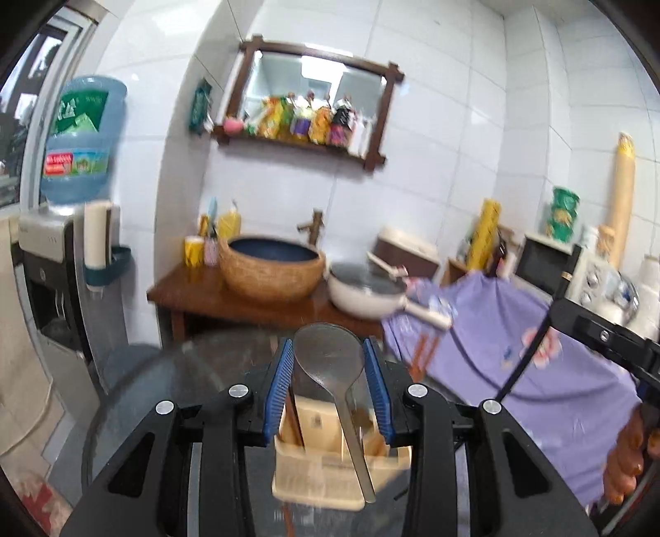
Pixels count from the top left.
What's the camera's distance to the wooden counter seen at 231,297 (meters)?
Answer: 0.782 meters
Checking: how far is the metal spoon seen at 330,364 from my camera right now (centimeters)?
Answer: 12.6 centimeters
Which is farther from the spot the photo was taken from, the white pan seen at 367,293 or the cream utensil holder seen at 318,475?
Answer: the white pan
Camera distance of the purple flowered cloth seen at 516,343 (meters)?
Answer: 0.707 meters
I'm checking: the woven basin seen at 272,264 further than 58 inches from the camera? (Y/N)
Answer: N
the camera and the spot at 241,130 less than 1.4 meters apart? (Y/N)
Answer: Y
